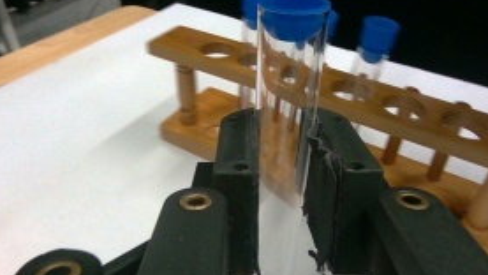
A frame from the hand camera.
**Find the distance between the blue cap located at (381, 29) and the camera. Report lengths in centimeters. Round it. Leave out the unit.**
19

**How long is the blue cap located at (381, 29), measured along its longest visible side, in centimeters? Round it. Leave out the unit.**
2

